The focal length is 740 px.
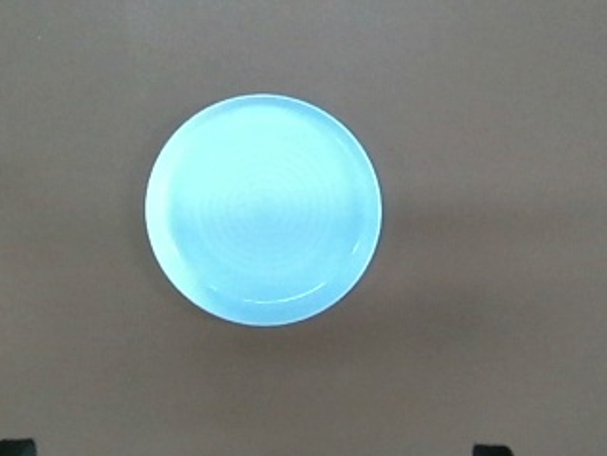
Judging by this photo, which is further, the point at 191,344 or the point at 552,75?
the point at 191,344

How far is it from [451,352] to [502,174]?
0.154 metres

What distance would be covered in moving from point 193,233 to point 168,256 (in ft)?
0.087

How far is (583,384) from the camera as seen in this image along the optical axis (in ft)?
2.054

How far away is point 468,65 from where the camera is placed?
1.879ft

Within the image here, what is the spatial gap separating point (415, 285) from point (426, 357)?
0.208ft

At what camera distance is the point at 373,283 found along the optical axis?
0.608 m

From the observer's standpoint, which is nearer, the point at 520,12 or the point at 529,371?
the point at 520,12

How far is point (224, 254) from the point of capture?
23.58 inches

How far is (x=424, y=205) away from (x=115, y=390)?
0.300 meters

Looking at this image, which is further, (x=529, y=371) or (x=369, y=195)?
(x=529, y=371)

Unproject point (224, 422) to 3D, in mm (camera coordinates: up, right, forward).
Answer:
(-164, -67, 633)

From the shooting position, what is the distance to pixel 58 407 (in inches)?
24.83

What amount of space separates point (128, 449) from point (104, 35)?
1.133 feet

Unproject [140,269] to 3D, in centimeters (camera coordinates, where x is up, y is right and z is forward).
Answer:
(-3.4, -13.3, 60.6)

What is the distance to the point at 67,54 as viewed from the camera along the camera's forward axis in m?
0.571

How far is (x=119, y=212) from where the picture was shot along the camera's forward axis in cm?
59.7

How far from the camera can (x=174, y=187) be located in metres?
0.585

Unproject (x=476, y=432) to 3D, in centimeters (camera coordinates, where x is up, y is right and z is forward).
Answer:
(-17.3, 14.7, 63.4)

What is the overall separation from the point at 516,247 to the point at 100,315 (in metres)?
0.346

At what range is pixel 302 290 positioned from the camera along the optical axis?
0.604m
